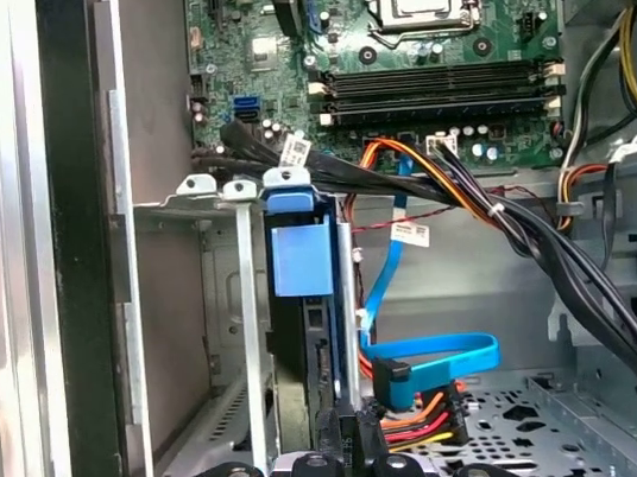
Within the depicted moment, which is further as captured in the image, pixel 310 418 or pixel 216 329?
pixel 216 329

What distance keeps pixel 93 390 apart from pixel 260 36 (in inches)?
9.66

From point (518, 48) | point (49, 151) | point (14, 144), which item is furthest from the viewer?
point (14, 144)

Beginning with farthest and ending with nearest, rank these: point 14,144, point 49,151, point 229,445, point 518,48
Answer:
point 14,144 → point 518,48 → point 229,445 → point 49,151

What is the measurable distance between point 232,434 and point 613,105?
31.3 cm

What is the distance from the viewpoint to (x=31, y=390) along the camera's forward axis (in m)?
0.347

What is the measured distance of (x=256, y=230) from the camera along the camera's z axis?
183 millimetres

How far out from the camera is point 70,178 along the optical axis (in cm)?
16.1

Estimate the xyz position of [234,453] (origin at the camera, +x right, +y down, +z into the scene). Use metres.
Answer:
(-0.038, 0.098, 0.211)

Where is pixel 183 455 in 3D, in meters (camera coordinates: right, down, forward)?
(-0.061, 0.098, 0.211)

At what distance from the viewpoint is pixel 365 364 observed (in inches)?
9.19

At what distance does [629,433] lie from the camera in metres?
0.241

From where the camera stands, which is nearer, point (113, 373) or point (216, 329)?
point (113, 373)

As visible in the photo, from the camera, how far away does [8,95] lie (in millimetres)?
343

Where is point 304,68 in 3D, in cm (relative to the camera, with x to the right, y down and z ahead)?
(-0.9, -11.3, 31.4)

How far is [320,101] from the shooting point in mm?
305

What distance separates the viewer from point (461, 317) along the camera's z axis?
329 millimetres

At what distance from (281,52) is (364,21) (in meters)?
0.058

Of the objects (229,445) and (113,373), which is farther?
(229,445)

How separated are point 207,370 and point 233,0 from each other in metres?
0.246

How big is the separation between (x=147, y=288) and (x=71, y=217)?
0.262ft

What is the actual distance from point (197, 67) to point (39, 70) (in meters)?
0.165

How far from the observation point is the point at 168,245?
268mm
